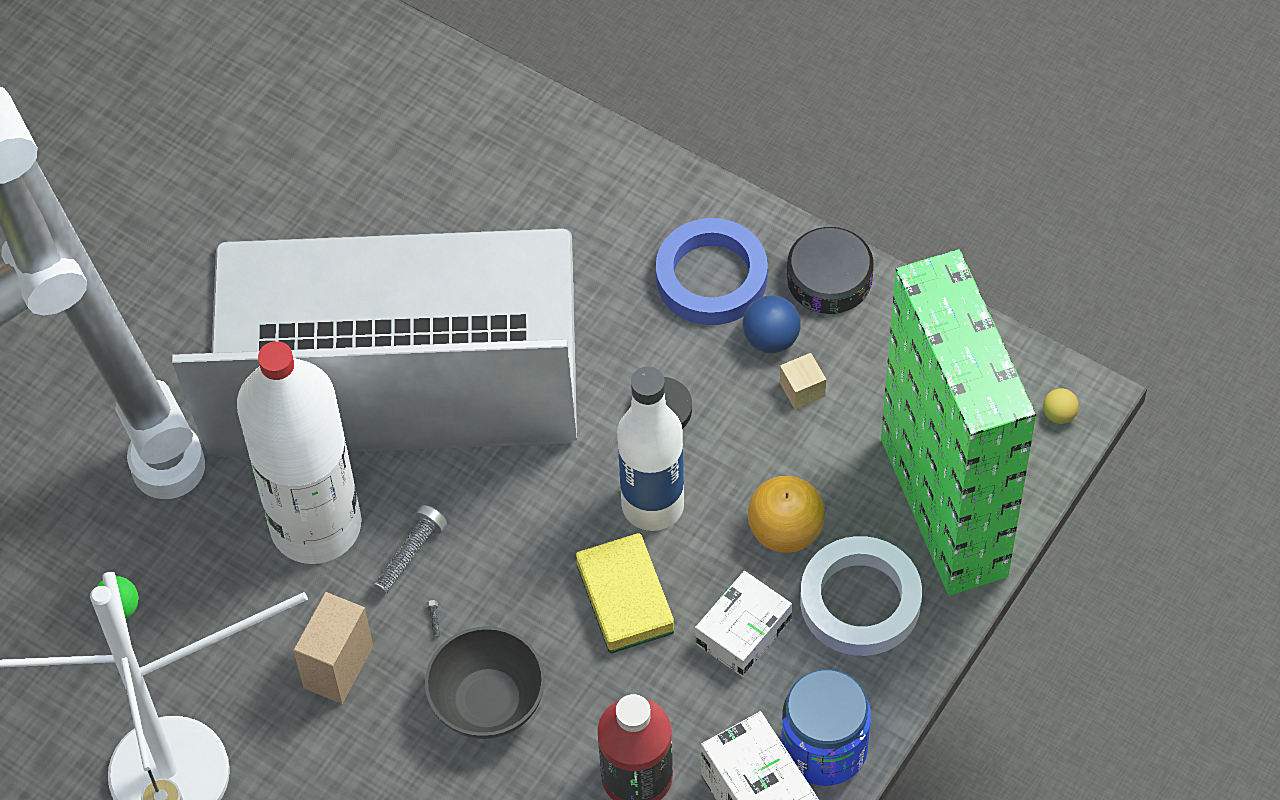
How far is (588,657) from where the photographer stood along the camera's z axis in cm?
293.4

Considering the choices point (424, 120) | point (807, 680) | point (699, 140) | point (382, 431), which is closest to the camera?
point (807, 680)

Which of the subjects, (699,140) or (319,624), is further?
(699,140)

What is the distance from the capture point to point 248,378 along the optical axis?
2.805 metres

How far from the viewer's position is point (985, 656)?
3.630 m

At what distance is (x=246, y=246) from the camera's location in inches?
124.29

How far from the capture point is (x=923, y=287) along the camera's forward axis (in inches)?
108.84

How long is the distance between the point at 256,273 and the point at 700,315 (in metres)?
0.446

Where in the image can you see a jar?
(826, 726)

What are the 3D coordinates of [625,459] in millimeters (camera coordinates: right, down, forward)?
(-13, 55, 2899)

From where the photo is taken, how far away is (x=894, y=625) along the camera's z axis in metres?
2.916

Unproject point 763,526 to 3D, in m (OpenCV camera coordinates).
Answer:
(0.115, 0.118, 2.941)

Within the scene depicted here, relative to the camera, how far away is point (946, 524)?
2.877 m

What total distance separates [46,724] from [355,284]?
1.768 ft

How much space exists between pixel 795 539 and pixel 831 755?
0.768ft

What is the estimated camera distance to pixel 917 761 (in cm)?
356.6

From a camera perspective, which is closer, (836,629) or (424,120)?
(836,629)

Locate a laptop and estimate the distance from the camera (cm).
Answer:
(400, 311), 311.4 cm

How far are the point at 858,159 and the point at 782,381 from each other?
969 mm
